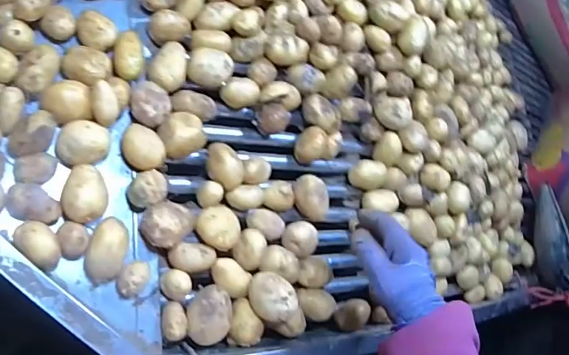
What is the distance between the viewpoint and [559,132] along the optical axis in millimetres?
899

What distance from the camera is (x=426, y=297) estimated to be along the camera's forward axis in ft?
1.329

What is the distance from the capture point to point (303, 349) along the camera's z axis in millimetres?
463

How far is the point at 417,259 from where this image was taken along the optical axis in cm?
42.6

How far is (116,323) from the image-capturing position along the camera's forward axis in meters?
0.407

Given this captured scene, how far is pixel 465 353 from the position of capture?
37.1cm

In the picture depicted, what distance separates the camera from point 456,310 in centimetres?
40.4
